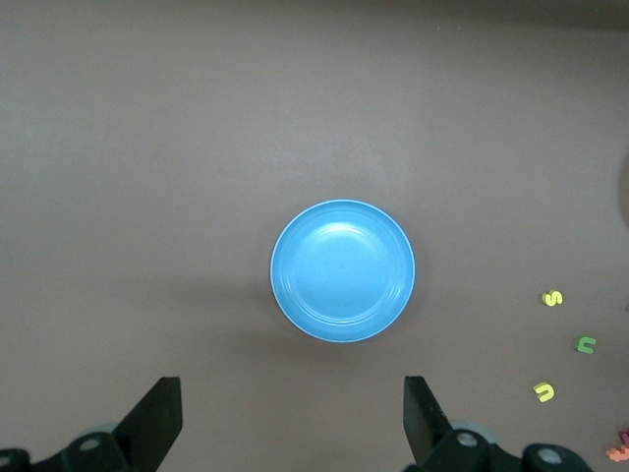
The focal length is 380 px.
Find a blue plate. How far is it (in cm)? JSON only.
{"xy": [341, 261], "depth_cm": 53.9}
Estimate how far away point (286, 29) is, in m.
0.519
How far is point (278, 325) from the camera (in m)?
0.549
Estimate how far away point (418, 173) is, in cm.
53.8
